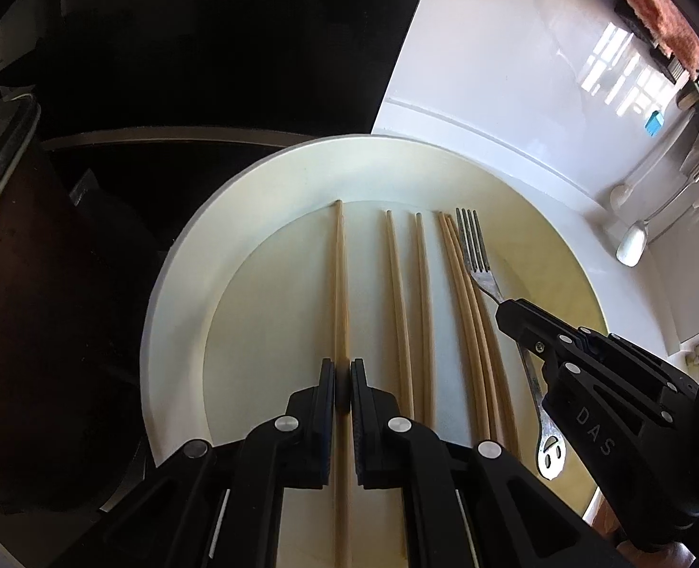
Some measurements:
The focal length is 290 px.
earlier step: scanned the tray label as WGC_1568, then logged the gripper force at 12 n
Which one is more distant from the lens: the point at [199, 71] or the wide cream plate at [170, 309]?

The point at [199, 71].

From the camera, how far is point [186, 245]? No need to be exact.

Point [186, 245] sits about 4 inches away.

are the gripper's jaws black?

yes, they're black

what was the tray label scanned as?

it was WGC_1568

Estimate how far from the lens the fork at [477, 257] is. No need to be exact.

The fork at [477, 257] sits about 7 inches away.

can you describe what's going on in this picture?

a black gripper is reaching over a round, pale dish that holds some thin wooden sticks and a metal fork. there's a dark surface behind it on the left, and a shiny white surface with a few utensils off to the right.

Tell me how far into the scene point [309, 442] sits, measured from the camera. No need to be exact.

It's roughly 3 inches from the lens.

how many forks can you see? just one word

one

